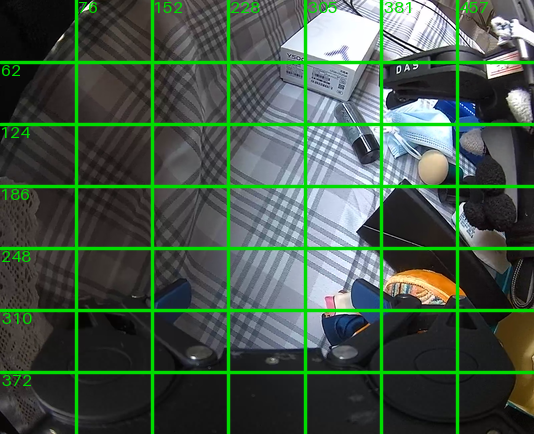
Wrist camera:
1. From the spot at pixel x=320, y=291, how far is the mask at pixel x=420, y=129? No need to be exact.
189 millimetres.
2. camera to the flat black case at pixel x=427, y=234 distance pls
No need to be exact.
169 millimetres.
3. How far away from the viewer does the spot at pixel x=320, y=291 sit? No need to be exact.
202 millimetres.
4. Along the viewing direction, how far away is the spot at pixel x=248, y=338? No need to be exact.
190 millimetres.
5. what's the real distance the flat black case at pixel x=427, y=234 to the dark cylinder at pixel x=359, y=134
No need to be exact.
118 millimetres.
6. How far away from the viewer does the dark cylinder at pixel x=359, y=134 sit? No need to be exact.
228 millimetres.
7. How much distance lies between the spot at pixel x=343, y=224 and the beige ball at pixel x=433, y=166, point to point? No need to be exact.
114 millimetres.
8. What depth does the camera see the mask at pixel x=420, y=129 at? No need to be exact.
212 millimetres.
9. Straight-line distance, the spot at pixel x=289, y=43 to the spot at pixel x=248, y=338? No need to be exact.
311 millimetres.
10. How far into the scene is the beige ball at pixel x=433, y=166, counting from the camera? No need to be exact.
211 millimetres.
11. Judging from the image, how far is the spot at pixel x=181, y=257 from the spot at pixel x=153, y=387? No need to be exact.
145 millimetres.
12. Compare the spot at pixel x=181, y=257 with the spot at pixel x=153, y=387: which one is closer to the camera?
The spot at pixel x=153, y=387.
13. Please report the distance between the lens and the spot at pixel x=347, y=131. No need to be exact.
238 millimetres.
